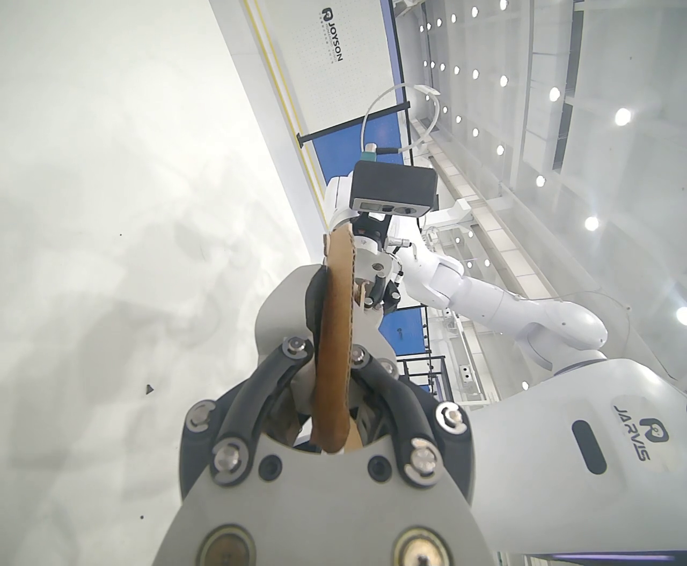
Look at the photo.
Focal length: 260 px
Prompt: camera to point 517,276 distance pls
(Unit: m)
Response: Around 4.734 m.

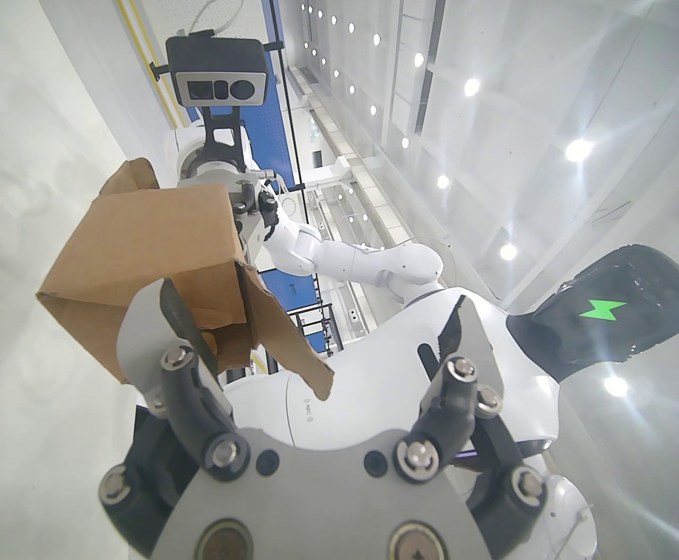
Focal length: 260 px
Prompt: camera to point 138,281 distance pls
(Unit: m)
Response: Around 0.107 m.

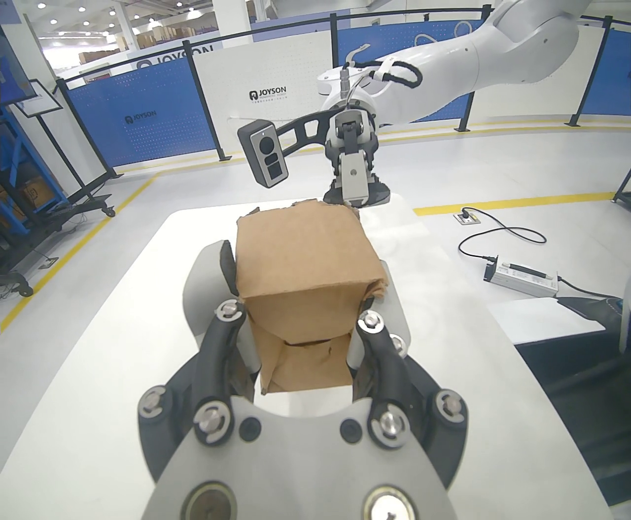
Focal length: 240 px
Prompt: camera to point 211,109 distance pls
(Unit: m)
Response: Around 2.528 m.

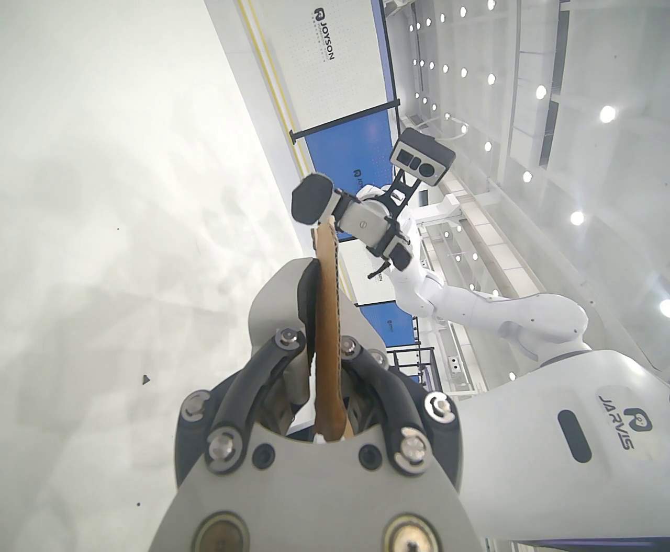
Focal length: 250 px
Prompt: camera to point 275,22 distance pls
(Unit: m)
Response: Around 2.091 m.

